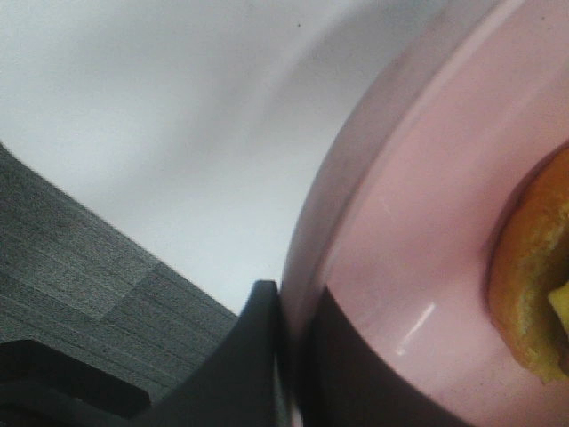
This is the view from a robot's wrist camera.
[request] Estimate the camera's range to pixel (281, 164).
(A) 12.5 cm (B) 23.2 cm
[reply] (B)
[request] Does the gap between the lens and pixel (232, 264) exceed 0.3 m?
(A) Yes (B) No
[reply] (B)
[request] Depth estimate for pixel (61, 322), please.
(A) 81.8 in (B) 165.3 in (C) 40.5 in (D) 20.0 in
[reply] (C)
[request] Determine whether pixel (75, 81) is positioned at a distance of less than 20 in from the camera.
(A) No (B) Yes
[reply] (B)
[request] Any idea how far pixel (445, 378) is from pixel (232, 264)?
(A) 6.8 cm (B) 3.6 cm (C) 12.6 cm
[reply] (C)
